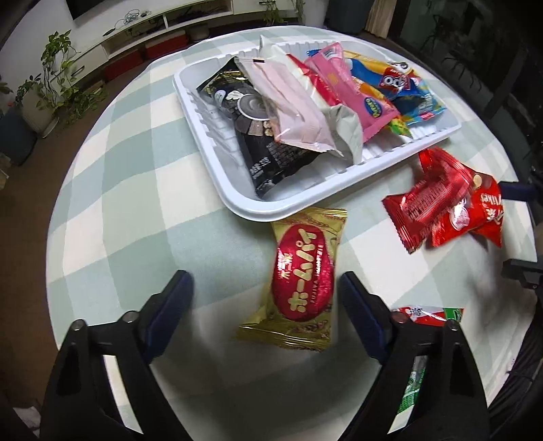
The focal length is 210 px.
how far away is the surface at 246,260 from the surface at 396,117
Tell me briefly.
About 168 mm apart.
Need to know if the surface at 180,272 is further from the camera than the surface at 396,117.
no
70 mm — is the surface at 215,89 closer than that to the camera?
no
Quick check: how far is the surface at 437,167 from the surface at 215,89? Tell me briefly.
It's about 180 mm.
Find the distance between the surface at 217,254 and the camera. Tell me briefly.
It's about 122 mm away.
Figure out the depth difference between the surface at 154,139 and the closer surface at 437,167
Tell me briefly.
That's about 51 mm.
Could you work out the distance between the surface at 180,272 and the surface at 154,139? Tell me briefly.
Approximately 124 mm.
